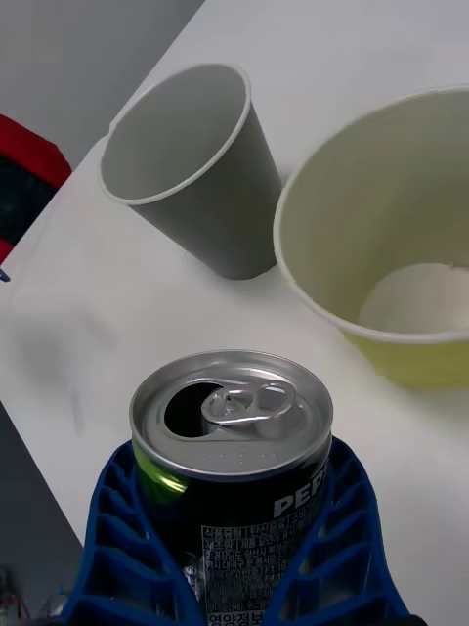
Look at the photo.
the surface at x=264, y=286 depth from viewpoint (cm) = 57
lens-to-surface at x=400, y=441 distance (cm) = 41
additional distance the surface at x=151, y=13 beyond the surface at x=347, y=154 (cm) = 84
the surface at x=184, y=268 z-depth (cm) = 65
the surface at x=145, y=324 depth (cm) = 64
